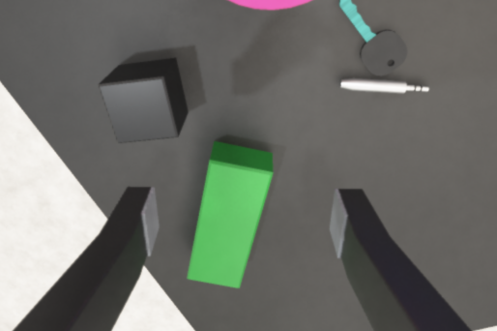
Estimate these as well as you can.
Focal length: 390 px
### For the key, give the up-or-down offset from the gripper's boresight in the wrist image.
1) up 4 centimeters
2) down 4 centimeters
1) up 4 centimeters

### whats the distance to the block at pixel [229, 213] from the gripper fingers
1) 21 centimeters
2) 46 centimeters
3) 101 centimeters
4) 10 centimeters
4) 10 centimeters

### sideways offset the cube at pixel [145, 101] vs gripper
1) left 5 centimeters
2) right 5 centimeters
1) left 5 centimeters

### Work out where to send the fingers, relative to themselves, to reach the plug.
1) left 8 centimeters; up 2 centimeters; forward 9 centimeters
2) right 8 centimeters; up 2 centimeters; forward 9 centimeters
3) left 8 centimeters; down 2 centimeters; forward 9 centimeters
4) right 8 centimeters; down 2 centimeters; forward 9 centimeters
2) right 8 centimeters; up 2 centimeters; forward 9 centimeters

